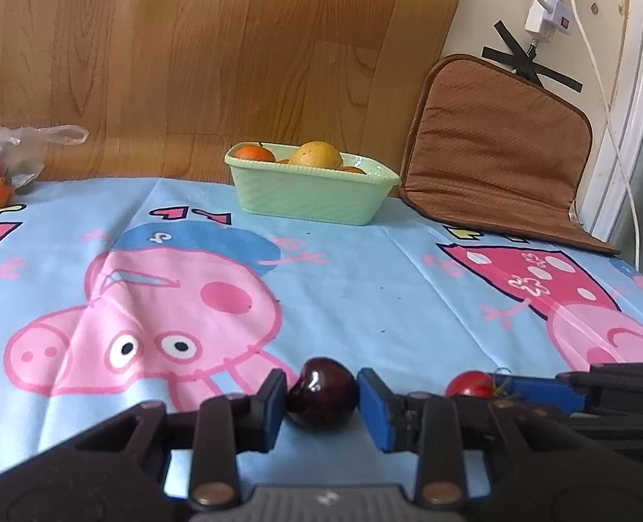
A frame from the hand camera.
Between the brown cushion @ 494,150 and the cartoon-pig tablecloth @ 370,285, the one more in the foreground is the cartoon-pig tablecloth.
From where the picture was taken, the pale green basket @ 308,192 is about 35.3 cm away.
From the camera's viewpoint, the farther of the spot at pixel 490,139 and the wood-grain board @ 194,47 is the spot at pixel 490,139.
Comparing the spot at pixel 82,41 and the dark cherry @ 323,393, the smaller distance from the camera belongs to the dark cherry @ 323,393.
